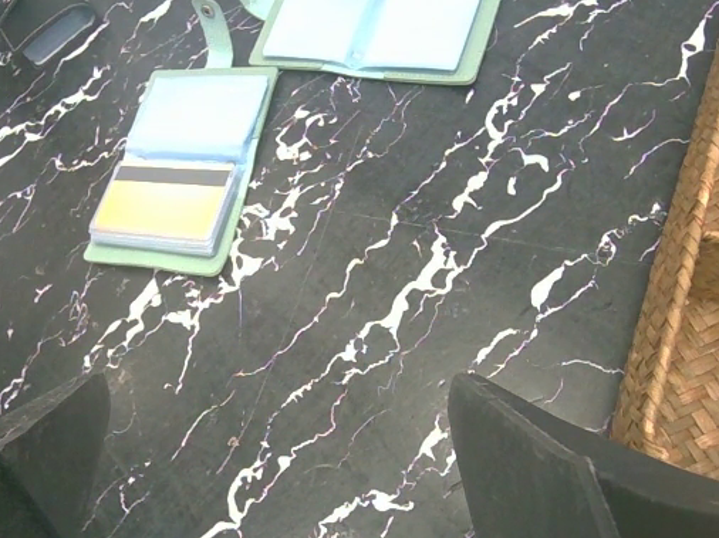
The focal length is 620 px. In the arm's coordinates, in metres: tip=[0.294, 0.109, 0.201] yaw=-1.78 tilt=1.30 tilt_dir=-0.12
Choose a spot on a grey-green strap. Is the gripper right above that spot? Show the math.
Grey-green strap: at (256, 2)
Spot straight below the gripper: (384, 483)
Offset right in the picture ≈ -0.068 m
Offset up in the picture ≈ 0.348 m
Picture right, in the arm's axes = (cos(yaw), sin(yaw)) = (cos(-1.78), sin(-1.78)) = (-0.208, -0.978)
Picture up, in the arm's axes = (-sin(yaw), cos(yaw)) = (0.978, -0.208)
Move = offset right × picture right + offset up × picture up = -0.068 × (-0.208, -0.978) + 0.348 × (0.978, -0.208) = (0.354, -0.006) m
Goal = tip + move = (0.294, 0.109) + (0.354, -0.006) = (0.648, 0.103) m
Distance to move = √(0.354² + (-0.006)²) = 0.354 m
Lined up (within 0.02 m)? 0.354 ≥ 0.02, so no
